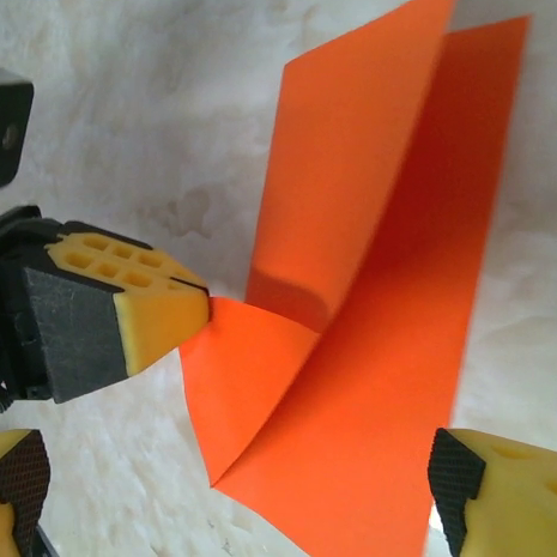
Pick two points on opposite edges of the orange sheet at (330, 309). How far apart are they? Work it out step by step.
Real size ≈ 20.5 cm
Edges: (285, 533), (392, 12)
Size in the image = √((392 − 285)² + (533 − 12)²) = 532 px
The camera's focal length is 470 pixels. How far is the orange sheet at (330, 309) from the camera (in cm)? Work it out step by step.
Depth = focal length × real size ÷ size in the image = 470 × 20.5 ÷ 532 = 18.1 cm
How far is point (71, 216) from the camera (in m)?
0.379
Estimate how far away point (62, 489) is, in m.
0.370
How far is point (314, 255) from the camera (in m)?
0.188
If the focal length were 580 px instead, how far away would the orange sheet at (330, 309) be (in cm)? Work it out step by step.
Depth = focal length × real size ÷ size in the image = 580 × 20.5 ÷ 532 = 22.3 cm
